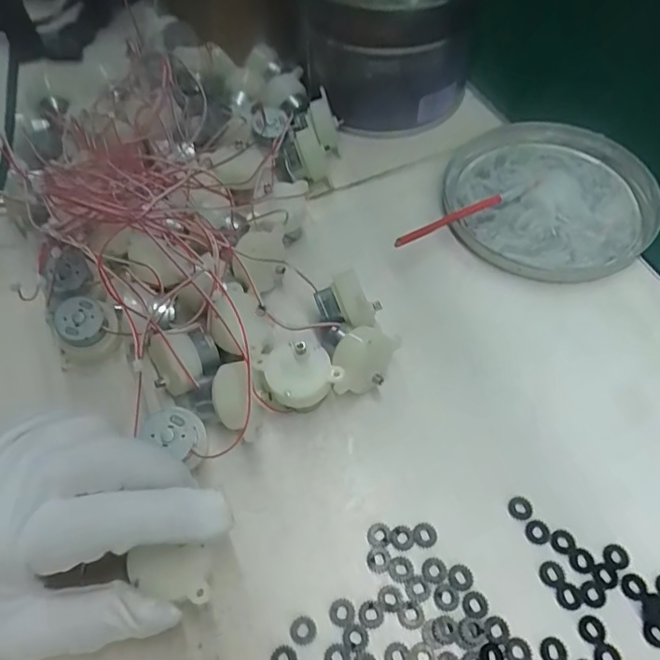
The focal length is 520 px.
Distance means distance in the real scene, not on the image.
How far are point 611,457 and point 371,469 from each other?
11.7cm

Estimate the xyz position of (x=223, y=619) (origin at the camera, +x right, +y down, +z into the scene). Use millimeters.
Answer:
(-45, 121, 212)

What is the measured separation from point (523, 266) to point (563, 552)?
6.36 inches

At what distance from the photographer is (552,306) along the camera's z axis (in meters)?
0.30

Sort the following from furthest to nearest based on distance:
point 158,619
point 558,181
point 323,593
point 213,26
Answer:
point 213,26, point 558,181, point 323,593, point 158,619

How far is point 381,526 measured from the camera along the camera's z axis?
0.23 m

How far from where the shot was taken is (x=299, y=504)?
0.24m

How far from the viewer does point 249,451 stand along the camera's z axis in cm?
25.3

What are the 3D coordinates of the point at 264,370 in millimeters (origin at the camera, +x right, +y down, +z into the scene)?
(-32, 20, 254)

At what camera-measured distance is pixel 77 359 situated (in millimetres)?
277

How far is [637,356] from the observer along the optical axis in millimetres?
277

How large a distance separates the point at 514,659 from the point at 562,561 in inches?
1.82

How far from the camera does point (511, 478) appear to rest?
243mm

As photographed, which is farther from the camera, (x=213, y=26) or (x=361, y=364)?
(x=213, y=26)

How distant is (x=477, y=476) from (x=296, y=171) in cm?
22.0

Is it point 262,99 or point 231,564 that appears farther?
point 262,99

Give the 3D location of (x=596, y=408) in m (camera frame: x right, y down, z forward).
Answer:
(0.134, 0.040, 0.263)

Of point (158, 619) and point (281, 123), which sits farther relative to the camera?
point (281, 123)

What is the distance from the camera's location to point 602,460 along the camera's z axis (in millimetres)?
250

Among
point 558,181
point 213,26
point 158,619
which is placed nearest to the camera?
point 158,619

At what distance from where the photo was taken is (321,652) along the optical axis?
205 mm

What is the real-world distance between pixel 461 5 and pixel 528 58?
10.1cm

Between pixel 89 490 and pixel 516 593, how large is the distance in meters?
0.18
